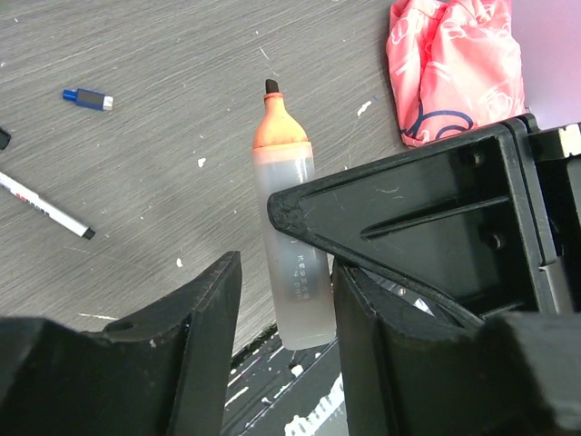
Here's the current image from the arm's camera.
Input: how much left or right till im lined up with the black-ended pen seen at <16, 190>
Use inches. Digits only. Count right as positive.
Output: -9.0
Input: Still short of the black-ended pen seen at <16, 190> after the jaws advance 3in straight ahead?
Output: yes
